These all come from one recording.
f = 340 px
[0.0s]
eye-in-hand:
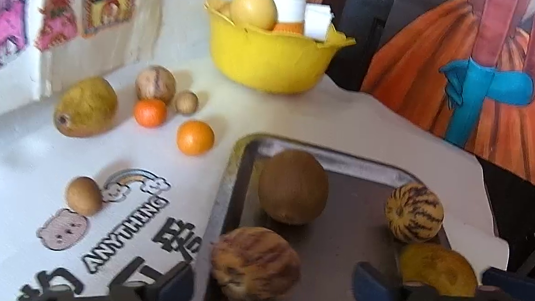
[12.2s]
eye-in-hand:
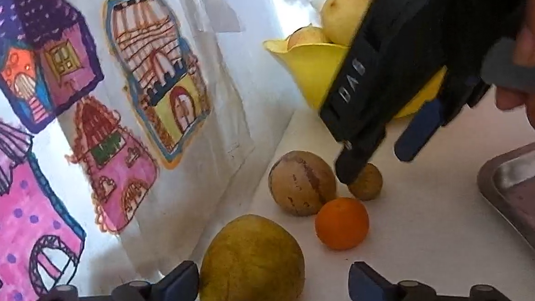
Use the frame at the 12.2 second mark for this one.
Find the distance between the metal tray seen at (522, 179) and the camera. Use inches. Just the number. 7.8
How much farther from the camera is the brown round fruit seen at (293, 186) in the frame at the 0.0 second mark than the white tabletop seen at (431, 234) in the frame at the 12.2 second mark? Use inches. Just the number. 2.3
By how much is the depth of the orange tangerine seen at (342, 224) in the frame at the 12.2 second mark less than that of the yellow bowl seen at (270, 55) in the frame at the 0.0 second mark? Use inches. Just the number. 7.9
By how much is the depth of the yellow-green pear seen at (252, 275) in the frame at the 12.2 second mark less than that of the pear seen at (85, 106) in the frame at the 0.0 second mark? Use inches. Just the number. 4.5
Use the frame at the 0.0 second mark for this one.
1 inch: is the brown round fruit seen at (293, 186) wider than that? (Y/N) Y.
